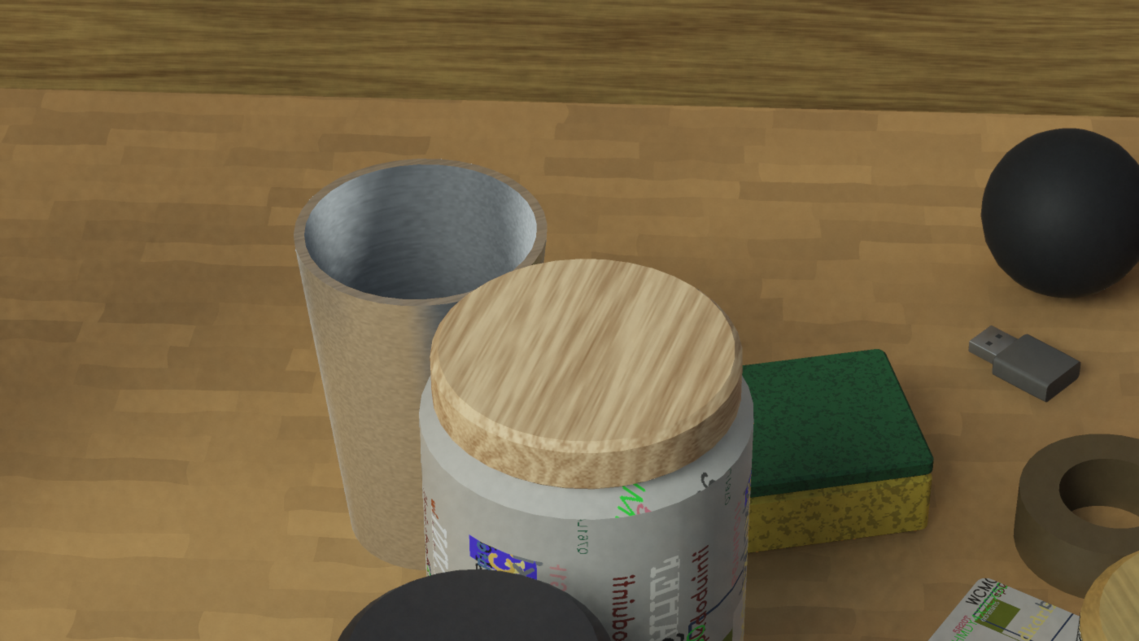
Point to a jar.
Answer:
(594,446)

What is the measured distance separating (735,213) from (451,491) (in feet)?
1.056

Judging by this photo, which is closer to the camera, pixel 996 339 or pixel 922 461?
pixel 922 461

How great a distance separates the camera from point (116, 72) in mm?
1298

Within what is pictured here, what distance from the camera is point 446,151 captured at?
1033 millimetres

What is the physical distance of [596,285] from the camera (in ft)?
2.384

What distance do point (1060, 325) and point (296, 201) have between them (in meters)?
0.270

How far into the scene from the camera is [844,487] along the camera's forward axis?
0.850m

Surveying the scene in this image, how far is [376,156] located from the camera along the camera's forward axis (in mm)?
1030

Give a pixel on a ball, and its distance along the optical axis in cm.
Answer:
(1063, 213), 92.3 cm

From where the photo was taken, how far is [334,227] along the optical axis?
0.830 meters

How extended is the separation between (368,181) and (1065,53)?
1.709 feet

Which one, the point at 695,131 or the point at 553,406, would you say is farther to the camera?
the point at 695,131

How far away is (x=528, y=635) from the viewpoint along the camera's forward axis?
65.6cm

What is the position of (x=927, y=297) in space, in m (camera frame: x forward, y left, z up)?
(0.962, -0.121, 0.008)

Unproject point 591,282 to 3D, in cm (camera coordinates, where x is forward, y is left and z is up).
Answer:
(72.8, -0.6, 1.0)

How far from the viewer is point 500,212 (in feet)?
2.734

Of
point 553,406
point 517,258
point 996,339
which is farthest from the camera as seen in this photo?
point 996,339

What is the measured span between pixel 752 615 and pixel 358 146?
280mm
